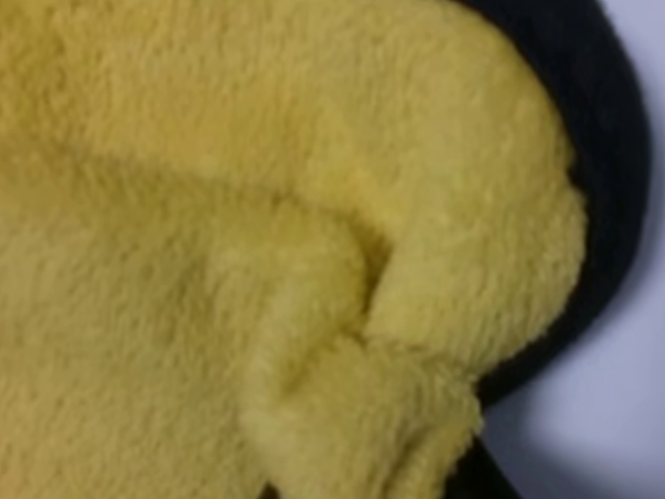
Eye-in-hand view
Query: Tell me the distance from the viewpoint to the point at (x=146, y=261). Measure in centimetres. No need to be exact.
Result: 11 centimetres
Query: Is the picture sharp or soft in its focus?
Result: The picture is soft and somewhat blurry, without crisp detail.
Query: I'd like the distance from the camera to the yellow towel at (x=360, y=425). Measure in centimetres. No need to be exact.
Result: 9 centimetres
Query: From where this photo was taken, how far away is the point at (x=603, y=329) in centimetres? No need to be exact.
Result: 11 centimetres
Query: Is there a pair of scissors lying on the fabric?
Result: No, there are no scissors on the fabric.
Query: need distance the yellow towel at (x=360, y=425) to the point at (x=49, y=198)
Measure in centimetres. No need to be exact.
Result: 5 centimetres
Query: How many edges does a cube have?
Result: Twelve edges
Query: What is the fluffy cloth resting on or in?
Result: The fluffy cloth is resting on or in something dark with a rounded edge.
